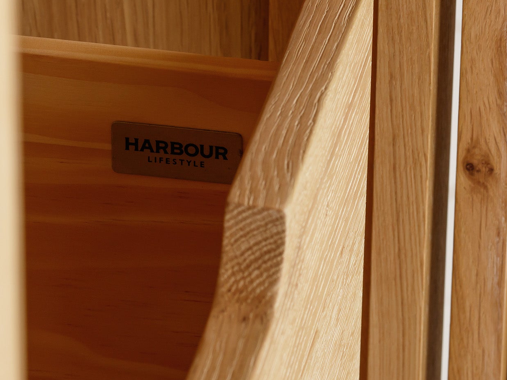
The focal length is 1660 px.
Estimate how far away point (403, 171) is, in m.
0.704
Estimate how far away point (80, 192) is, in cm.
64.5
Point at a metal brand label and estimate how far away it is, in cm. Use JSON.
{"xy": [174, 151], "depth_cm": 62.1}
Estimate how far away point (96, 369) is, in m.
0.675
